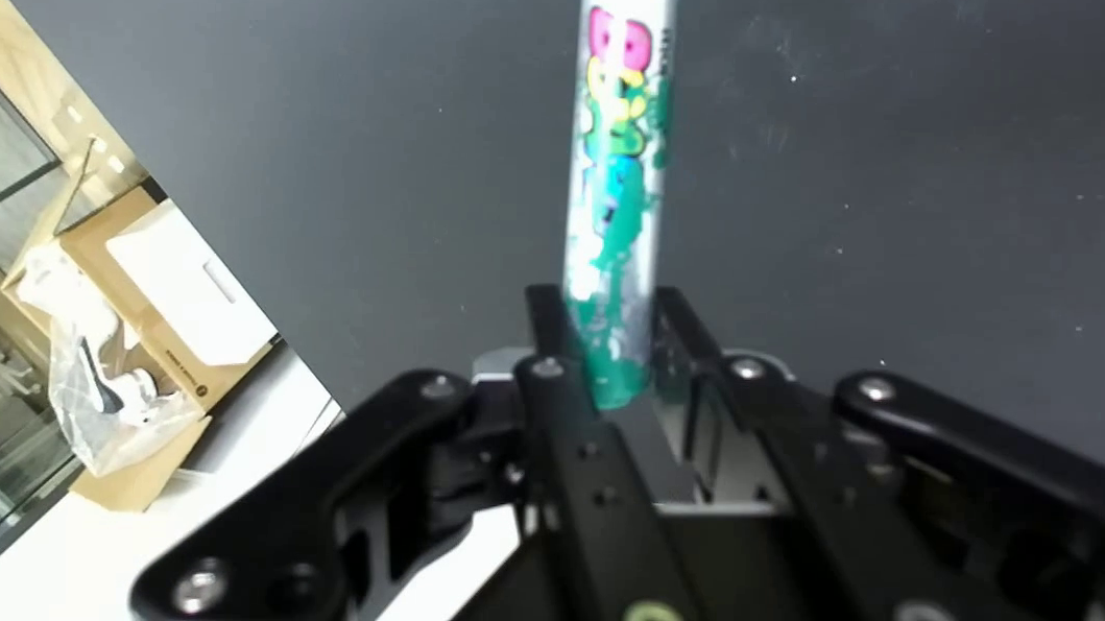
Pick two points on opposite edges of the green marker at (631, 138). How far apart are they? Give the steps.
True size: about 1.8 cm
Edge pixels: (573, 133), (665, 141)
Size in the image = sqrt((665 - 573)^2 + (141 - 133)^2) = 92 px
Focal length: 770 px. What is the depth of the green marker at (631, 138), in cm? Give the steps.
Distance = focal length * true size / size in the image = 770 * 1.8 / 92 = 15.1 cm
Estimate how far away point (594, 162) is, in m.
0.152
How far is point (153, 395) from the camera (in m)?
2.544
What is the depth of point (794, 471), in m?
0.094
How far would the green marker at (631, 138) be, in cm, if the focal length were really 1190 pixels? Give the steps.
Distance = focal length * true size / size in the image = 1190 * 1.8 / 92 = 23.3 cm
